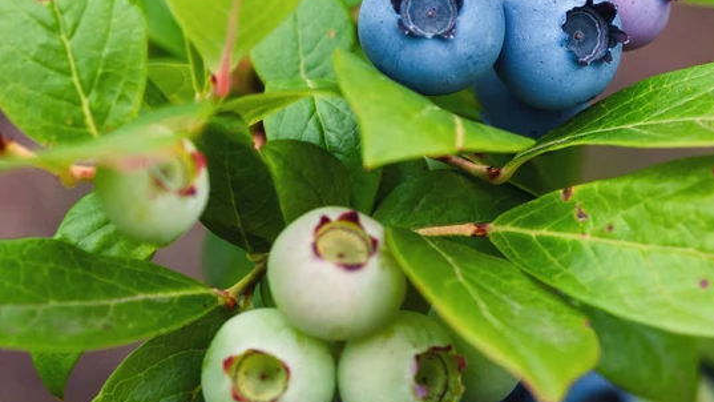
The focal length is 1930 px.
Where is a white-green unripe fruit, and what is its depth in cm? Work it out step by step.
Pixel: (334, 274)
Edge pixels: (281, 232), (391, 320)
Span in pixels = sqrt((391 - 281)**2 + (320 - 232)**2) = 141 px
True span ~ 1.4 cm
Distance from the camera = focal length * true span / span in pixels = 1930 * 1.4 / 141 = 19.2 cm
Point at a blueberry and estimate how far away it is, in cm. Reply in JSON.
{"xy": [431, 21], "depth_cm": 19.3}
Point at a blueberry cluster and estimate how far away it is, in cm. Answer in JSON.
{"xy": [532, 9], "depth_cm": 19.7}
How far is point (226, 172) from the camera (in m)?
0.202
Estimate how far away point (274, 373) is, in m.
0.194
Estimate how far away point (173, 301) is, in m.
0.195
